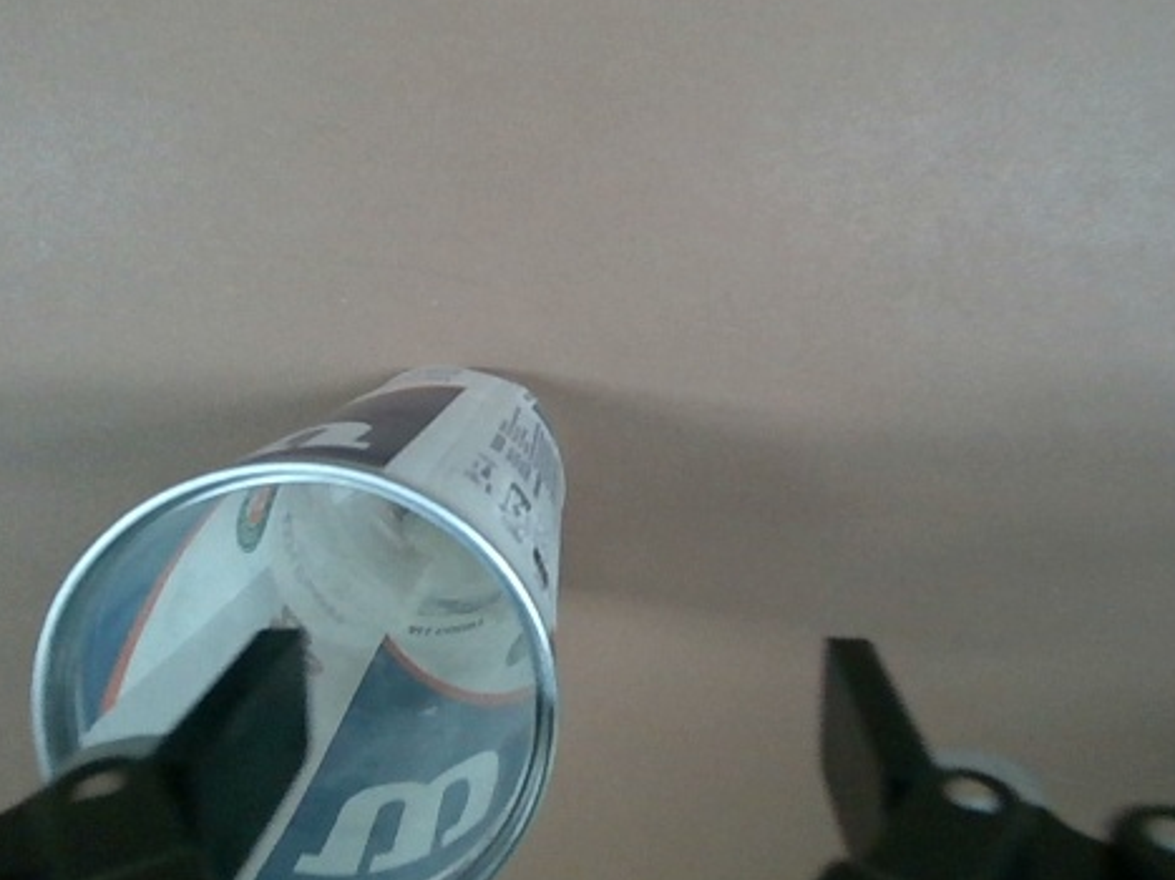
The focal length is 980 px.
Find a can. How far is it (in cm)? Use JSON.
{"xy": [393, 529], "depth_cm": 29.6}
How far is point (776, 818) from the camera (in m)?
0.36
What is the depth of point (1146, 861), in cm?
9.4
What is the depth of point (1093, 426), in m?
0.36
